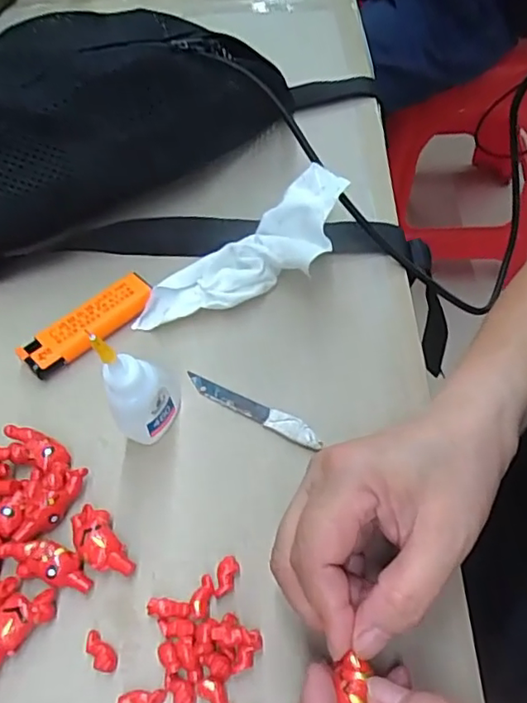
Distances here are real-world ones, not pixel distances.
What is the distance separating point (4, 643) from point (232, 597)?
0.097 meters

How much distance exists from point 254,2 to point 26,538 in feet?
1.636

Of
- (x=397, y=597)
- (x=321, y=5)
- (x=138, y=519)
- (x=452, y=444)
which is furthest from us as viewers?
(x=321, y=5)

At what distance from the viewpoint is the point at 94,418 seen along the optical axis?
1.027 feet

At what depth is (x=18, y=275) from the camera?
0.369 meters

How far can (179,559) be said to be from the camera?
0.269 meters

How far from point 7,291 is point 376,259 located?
232mm

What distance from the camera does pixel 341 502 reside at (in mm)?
211

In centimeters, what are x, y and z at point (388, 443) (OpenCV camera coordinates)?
(5.0, 3.7, 22.4)

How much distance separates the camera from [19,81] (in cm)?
34.0

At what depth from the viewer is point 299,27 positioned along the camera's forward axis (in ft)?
1.802

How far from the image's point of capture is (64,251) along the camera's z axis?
0.375 metres

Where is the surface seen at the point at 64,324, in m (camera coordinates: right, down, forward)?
(-0.111, -0.015, 0.328)

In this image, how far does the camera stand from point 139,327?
339mm

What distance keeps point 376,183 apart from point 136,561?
1.043 feet

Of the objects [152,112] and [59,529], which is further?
[152,112]

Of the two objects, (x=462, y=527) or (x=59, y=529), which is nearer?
(x=462, y=527)

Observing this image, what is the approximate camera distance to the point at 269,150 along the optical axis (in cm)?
42.1

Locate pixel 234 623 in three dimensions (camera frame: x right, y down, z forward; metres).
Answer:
(-0.012, 0.116, 0.241)

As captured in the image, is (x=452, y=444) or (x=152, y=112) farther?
(x=152, y=112)

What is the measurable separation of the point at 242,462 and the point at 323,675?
11.3cm

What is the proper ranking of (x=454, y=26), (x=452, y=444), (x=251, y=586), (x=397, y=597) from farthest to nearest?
(x=454, y=26)
(x=251, y=586)
(x=452, y=444)
(x=397, y=597)

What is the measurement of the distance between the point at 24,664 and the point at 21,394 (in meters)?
0.137
